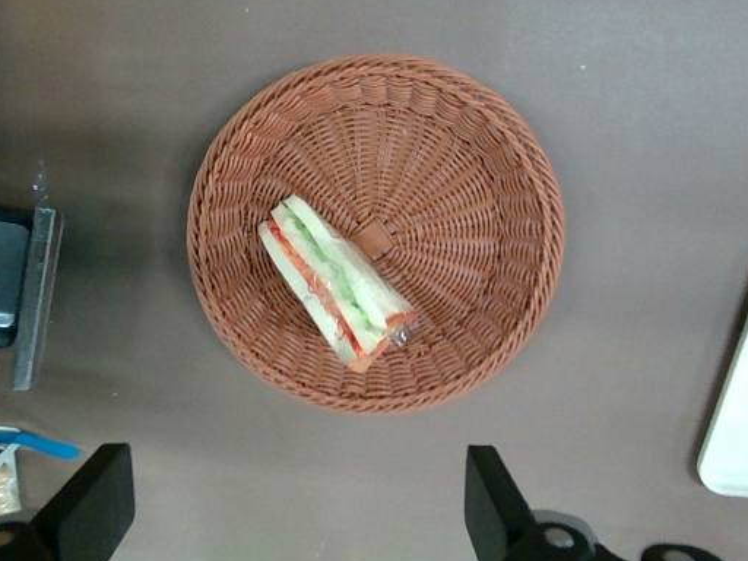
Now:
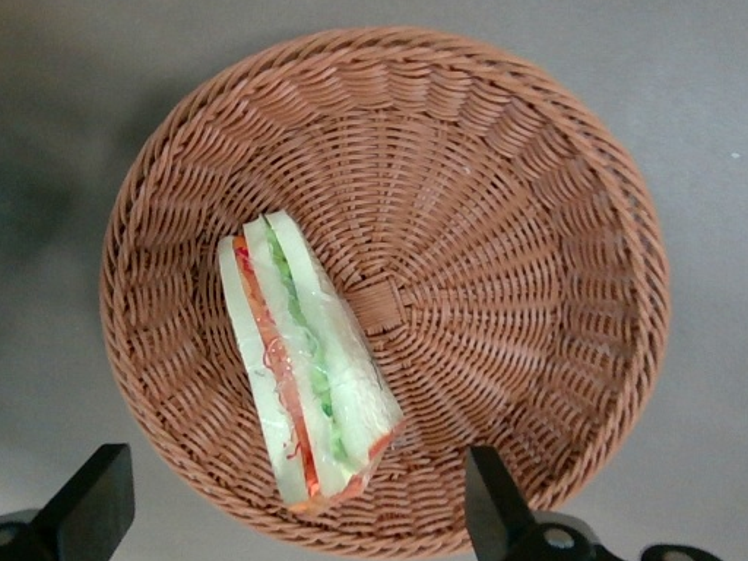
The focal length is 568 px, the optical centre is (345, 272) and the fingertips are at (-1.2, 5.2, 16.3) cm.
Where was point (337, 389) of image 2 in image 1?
[357, 291]
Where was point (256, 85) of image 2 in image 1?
[254, 121]
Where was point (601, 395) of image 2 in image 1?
[535, 254]
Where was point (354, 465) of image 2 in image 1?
[379, 331]
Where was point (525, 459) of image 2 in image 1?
[502, 312]
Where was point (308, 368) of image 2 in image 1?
[337, 285]
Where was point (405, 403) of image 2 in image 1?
[413, 300]
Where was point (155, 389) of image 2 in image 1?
[245, 335]
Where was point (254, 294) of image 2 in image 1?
[291, 252]
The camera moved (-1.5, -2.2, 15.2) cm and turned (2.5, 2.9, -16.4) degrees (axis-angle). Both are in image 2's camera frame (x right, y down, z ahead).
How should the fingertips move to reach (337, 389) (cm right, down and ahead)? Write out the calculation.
Same point in image 1: (357, 291)
Lens distortion: small
Corrected for the turn = (357, 291) rotated by (-2.5, -2.9, 16.4) degrees = (319, 314)
Parallax in y = 314 - 389 = -75 px
Pixels from centre = 314 - 272 = 42 px
Depth = (focal length × move down - pixels from centre × move ahead) / parallax = (568 × (-2.2) - 42 × 15.2) / (-75) = (-1249.6 - 638.4) / (-75) = -1888 / (-75) = 25.2 cm
Right of the camera = (x - centre x) × depth / focal length = (337 - 345) × 25.2 / 568 = -0.4 cm
Down from the camera = (y - centre y) × depth / focal length = (389 - 272) × 25.2 / 568 = 5.2 cm
From the fingertips = (right, down, depth) - fingertips = (-0.4, 5.2, 25.2) - (-1.2, 5.2, 16.3) = (0.8, 0.0, 8.9) cm
Would the fingertips close on that exact spot? no
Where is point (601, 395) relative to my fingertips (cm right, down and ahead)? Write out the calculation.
Same point in image 1: (535, 254)
Lens distortion: small
Corrected for the turn = (535, 254) rotated by (-2.5, -2.9, 16.4) degrees = (498, 328)
Parallax in x = 498 - 601 = -103 px
Pixels from centre = 498 - 345 = 153 px
Depth = (focal length × move right - pixels from centre × move ahead) / parallax = (568 × (-1.5) - 153 × 15.2) / (-103) = (-852 - 2325.6) / (-103) = -3177.6 / (-103) = 30.9 cm
Right of the camera = (x - centre x) × depth / focal length = (601 - 345) × 30.9 / 568 = 13.9 cm
Down from the camera = (y - centre y) × depth / focal length = (395 - 272) × 30.9 / 568 = 6.7 cm
From the fingertips = (right, down, depth) - fingertips = (13.9, 6.7, 30.9) - (-1.2, 5.2, 16.3) = (15.1, 1.5, 14.6) cm
Would the fingertips close on that exact spot? no
